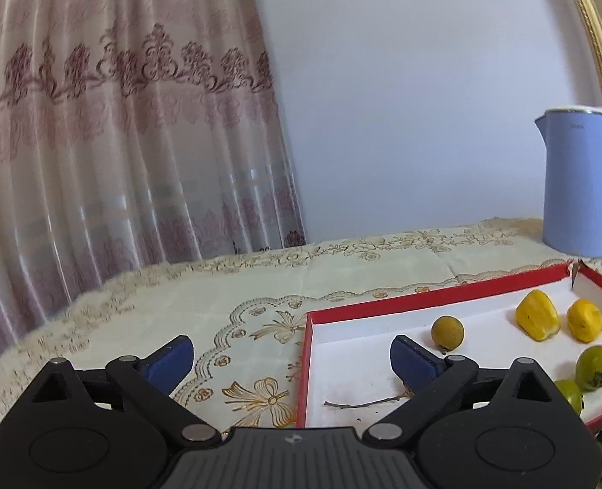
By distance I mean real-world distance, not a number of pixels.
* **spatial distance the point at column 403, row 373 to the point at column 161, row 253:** 0.94 m
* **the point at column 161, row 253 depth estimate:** 0.93 m
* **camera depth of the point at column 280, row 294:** 0.42 m
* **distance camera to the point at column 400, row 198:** 1.14 m
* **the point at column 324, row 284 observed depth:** 0.43 m
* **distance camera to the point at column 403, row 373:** 0.12 m
